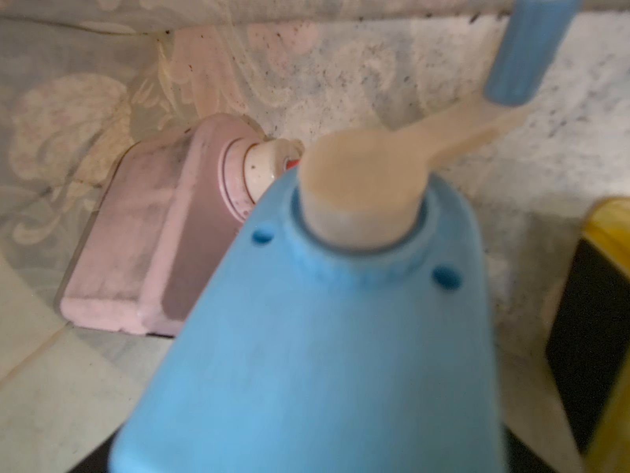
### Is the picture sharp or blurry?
The picture is rather soft and blurry, especially around the blue object in front.

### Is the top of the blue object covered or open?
Covered by a beige piece

### Work out how far the spot at [142, 263] is from the camera's viewpoint.
Approx. 8.6cm.

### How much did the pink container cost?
I can't tell the price of the pink container from a photo.

